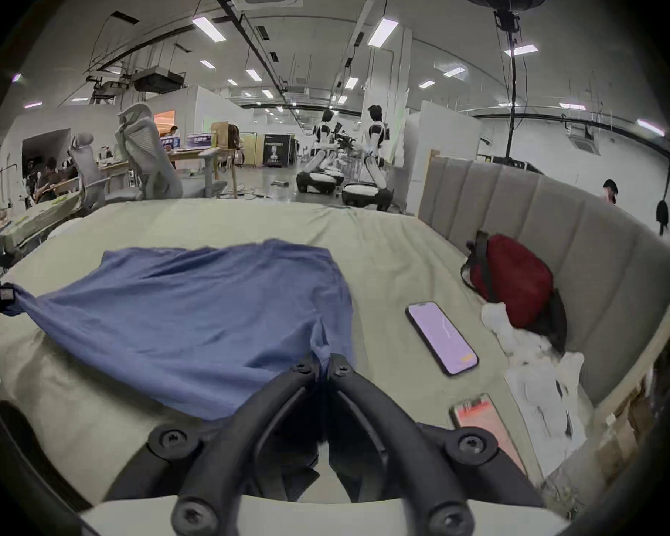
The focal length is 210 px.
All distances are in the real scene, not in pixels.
Quick check: how far is pixel (287,381) from pixel (268,101)? Roughly is fine. Tell me briefly.
Answer: It's about 8.45 metres.
Need the closer of pixel (283,230) and pixel (268,101) to the camera. Tell me briefly.
Answer: Pixel (283,230), by the look of it.
Estimate how far pixel (270,131) lies from pixel (408,329) in the physical scene. Roughly is fine. Tell me briefly.
Answer: Around 7.90 metres, point to point.
Of the two, pixel (408,329) and pixel (270,131), which one is farther back? Tell me briefly.
Answer: Pixel (270,131).
Need the farther of pixel (224,297) and pixel (354,89) from the camera. Tell me briefly.
Answer: Looks like pixel (354,89).
Tell me the distance from the camera to pixel (287,381). Roughly is fine. Tell me briefly.
Answer: It's about 0.08 metres away.
